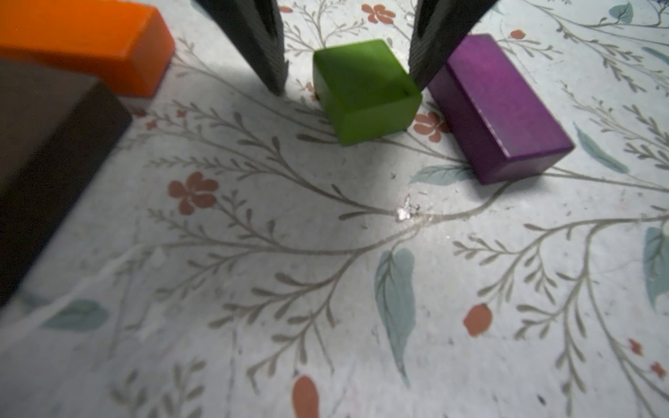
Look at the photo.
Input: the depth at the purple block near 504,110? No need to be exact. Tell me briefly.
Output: About 8 cm.
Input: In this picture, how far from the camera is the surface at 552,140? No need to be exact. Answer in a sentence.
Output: The surface at 552,140 sits about 8 cm away.
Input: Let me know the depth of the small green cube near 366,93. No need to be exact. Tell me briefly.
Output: Roughly 8 cm.
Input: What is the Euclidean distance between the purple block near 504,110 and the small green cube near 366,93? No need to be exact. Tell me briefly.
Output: roughly 5 cm
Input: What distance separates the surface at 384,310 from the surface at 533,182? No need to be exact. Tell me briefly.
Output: 7 cm or so.
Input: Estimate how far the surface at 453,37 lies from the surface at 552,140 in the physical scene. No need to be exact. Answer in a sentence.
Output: The distance is about 5 cm.
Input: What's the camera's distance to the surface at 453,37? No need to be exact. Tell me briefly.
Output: About 7 cm.
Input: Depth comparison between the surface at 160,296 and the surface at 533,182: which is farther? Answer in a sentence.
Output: I'd go with the surface at 533,182.
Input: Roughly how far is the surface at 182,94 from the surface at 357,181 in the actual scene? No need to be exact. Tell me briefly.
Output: approx 7 cm
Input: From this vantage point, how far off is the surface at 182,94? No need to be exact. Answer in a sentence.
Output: Its depth is about 9 cm.
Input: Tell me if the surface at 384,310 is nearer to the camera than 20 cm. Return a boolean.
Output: True
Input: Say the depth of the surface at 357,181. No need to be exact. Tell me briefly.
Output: Approximately 8 cm.
